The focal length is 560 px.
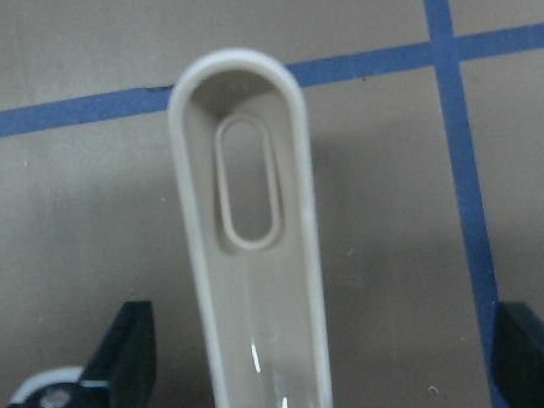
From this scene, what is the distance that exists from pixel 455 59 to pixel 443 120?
0.03m

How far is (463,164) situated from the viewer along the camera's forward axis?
22.1 centimetres

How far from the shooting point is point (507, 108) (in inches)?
8.69

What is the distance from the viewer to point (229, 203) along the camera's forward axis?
21.7 centimetres

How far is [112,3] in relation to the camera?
219 mm

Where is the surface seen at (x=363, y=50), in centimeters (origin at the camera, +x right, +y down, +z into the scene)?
(3.6, -6.1, 22.0)

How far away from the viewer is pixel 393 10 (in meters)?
0.22

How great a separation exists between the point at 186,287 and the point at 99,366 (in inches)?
4.32

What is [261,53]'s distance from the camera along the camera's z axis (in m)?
0.22

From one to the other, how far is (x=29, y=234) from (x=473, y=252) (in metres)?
0.17

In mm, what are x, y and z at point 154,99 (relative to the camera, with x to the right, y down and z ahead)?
(-46, -41, 220)

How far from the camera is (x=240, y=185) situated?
220 millimetres

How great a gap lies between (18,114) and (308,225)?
0.12 meters

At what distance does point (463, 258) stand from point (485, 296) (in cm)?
1.7

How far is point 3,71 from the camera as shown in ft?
0.72

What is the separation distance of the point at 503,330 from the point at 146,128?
14.8 centimetres

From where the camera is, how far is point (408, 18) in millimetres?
220

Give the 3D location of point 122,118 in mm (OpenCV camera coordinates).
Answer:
(-59, -34, 220)
